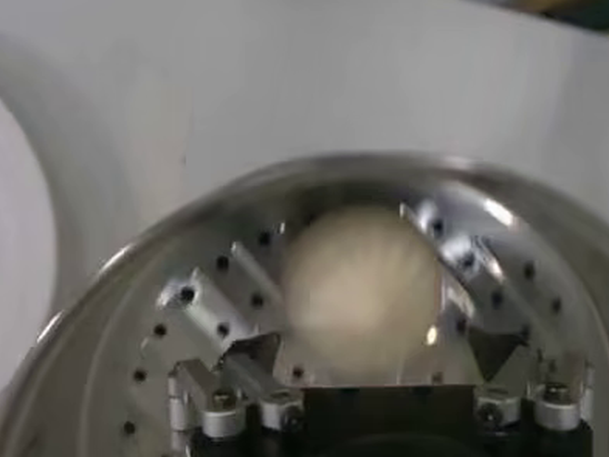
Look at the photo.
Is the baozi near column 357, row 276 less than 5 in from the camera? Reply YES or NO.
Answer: NO
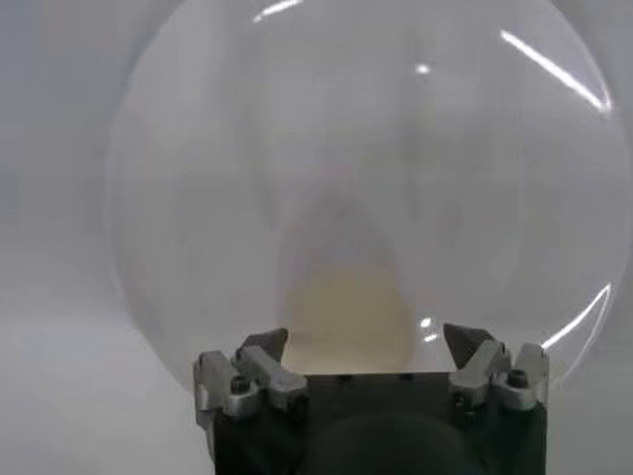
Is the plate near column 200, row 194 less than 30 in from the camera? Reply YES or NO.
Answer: YES
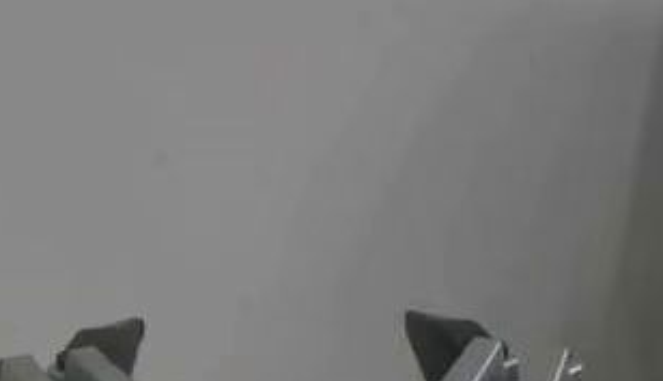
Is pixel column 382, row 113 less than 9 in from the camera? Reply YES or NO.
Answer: NO
